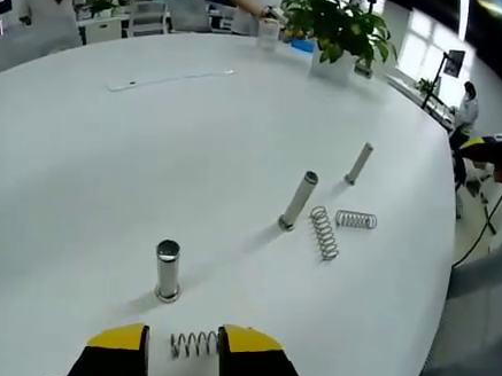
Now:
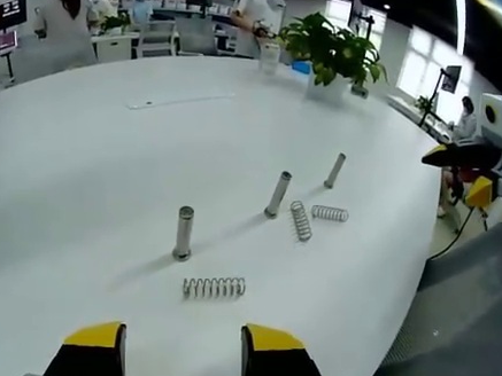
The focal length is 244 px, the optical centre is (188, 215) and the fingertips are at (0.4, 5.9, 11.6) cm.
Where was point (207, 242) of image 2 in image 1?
[204, 271]
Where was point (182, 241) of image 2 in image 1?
[166, 279]
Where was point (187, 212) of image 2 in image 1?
[170, 249]
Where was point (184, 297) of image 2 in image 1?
[174, 354]
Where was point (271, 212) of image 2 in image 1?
[288, 223]
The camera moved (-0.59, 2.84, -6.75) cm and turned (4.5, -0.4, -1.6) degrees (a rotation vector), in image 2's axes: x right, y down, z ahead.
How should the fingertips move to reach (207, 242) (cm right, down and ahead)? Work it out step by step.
Same point in image 1: (204, 271)
Lens distortion: small
Corrected for the turn = (204, 271) rotated by (-4.5, 0.4, 1.6) degrees = (204, 292)
Shift in y = 292 − 242 = 50 px
Pixels from centre = 292 − 215 = 77 px
Depth = (focal length × move down − pixels from centre × move ahead) / shift = (244 × 2.84 − 77 × (-6.75)) / 50 = (692.96 − (-519.75)) / 50 = 1212.71 / 50 = 24.3 cm
Right of the camera = (x − centre x) × depth / focal length = (207 − 188) × 24.3 / 244 = 1.9 cm
Down from the camera = (y − centre y) × depth / focal length = (242 − 215) × 24.3 / 244 = 2.7 cm
From the fingertips = (right, down, depth) − fingertips = (1.9, 2.7, 24.3) − (0.4, 5.9, 11.6) = (1.5, -3.2, 12.7) cm
Would the fingertips close on that exact spot? no
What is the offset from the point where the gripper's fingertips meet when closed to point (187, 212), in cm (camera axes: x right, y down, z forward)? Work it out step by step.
Same point in image 1: (170, 249)
Lens distortion: small
Corrected for the turn = (170, 249) rotated by (-4.5, 0.4, 1.6) degrees = (170, 268)
Shift in y = 268 − 212 = 56 px
Pixels from centre = 268 − 215 = 53 px
Depth = (focal length × move down − pixels from centre × move ahead) / shift = (244 × 2.84 − 53 × (-6.75)) / 56 = (692.96 − (-357.75)) / 56 = 1050.71 / 56 = 18.8 cm
Right of the camera = (x − centre x) × depth / focal length = (187 − 188) × 18.8 / 244 = -0.1 cm
Down from the camera = (y − centre y) × depth / focal length = (212 − 215) × 18.8 / 244 = -0.2 cm
From the fingertips = (right, down, depth) − fingertips = (-0.1, -0.2, 18.8) − (0.4, 5.9, 11.6) = (-0.5, -6.1, 7.2) cm
Would the fingertips close on that exact spot? no
